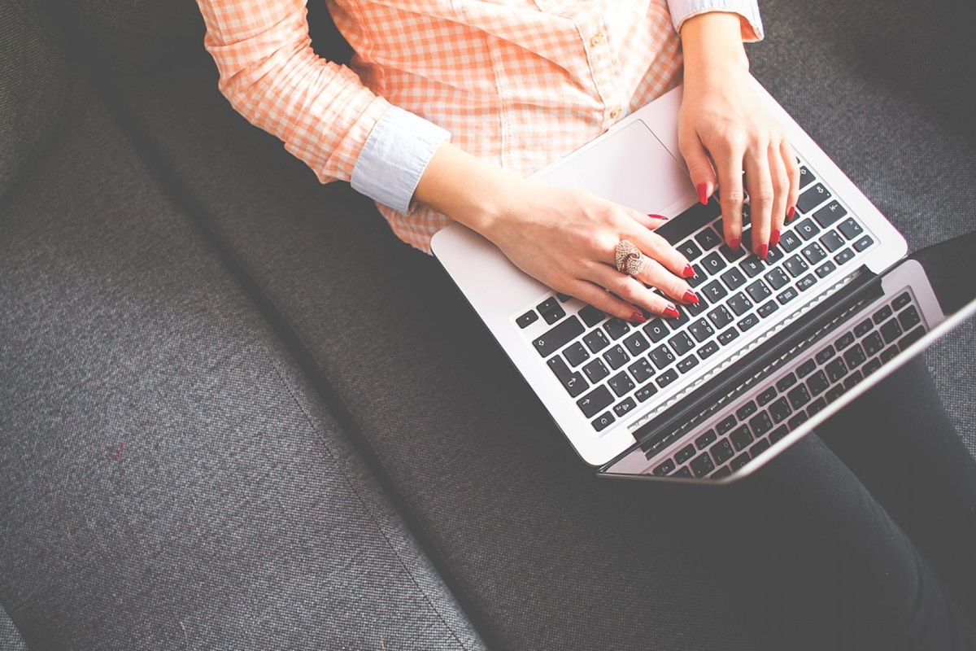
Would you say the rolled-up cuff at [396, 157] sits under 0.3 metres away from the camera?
No.
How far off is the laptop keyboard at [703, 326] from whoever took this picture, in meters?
Approx. 0.693 metres.
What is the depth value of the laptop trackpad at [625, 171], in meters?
Approx. 0.733 metres.
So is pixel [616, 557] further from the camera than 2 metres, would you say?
No.
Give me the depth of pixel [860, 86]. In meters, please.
Approx. 0.840 metres.
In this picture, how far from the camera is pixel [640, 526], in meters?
Approx. 0.765 metres.
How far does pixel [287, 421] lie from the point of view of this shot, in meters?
Approx. 0.789 metres.
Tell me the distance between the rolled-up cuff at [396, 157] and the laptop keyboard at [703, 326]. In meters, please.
Approx. 0.272 metres.
